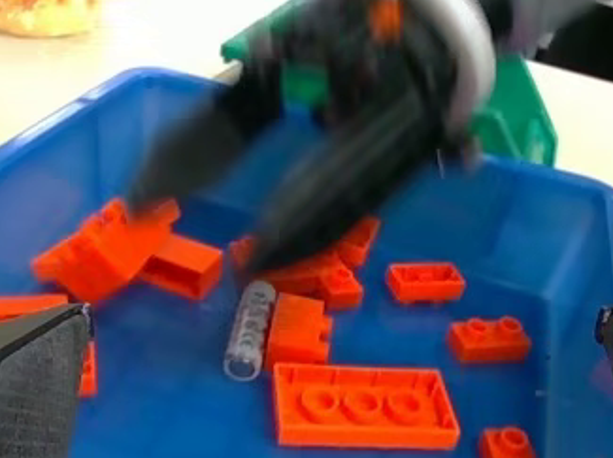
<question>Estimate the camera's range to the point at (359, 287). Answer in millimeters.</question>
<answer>About 303mm from the camera.</answer>
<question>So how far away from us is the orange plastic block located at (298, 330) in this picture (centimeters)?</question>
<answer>Roughly 26.9cm from the viewpoint.</answer>
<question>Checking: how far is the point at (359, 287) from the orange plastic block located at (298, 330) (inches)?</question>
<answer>My estimate is 1.7in.</answer>
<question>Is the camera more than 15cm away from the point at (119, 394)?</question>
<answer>yes</answer>
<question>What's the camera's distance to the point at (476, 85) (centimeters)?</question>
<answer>Looks like 22.4cm.</answer>
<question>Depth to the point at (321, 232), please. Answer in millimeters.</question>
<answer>Close to 216mm.</answer>
